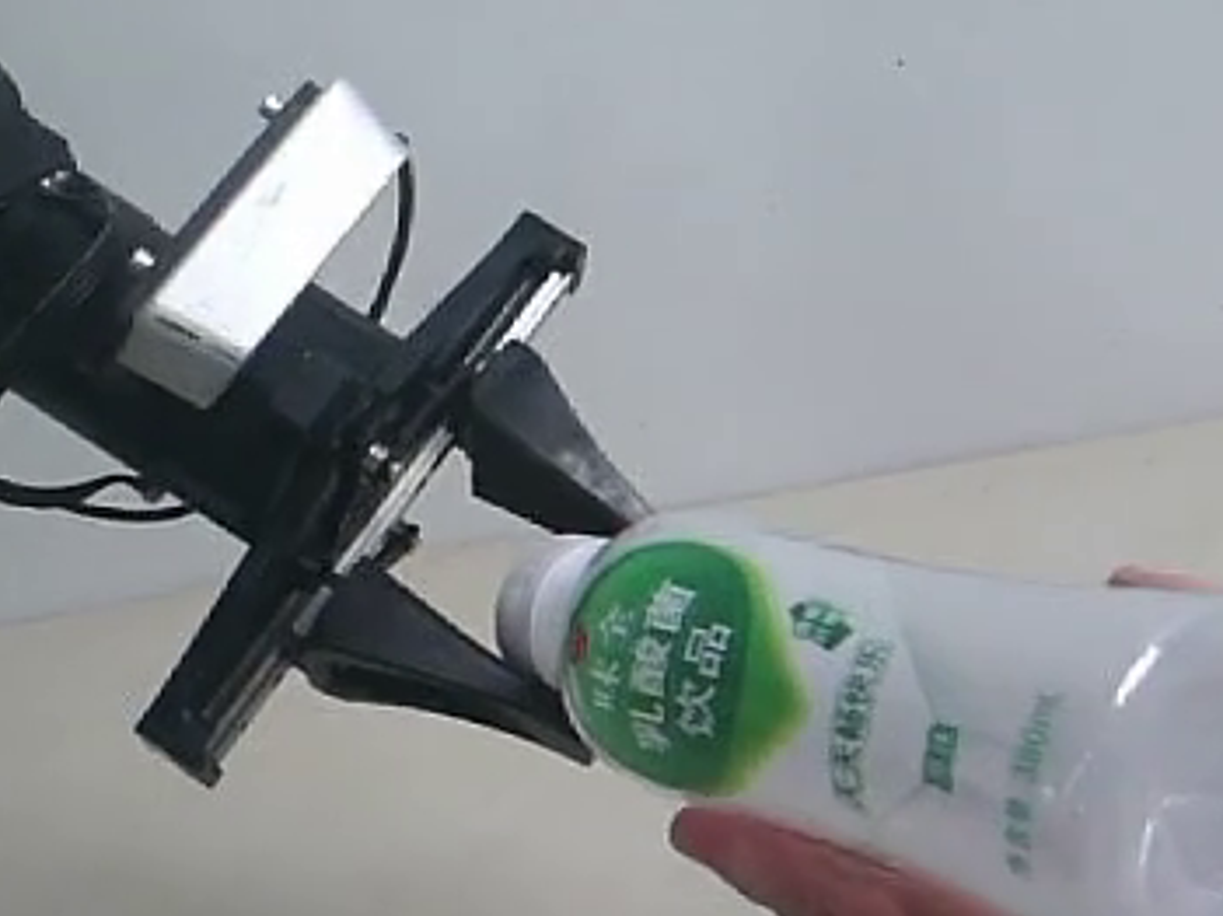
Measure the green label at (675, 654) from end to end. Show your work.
True size ≈ 4.7 cm
Endpoints: (639, 551), (724, 795)
Apparent size = √((724 - 639)² + (795 - 551)²) = 258 px
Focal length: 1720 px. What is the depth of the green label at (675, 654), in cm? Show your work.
Distance from the camera = focal length · true size / apparent size = 1720 · 4.7 / 258 = 31.3 cm
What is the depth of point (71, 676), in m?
0.887
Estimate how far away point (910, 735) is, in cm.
26.5
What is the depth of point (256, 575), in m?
0.375
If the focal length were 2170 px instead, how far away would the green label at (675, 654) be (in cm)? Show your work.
Distance from the camera = focal length · true size / apparent size = 2170 · 4.7 / 258 = 39.5 cm
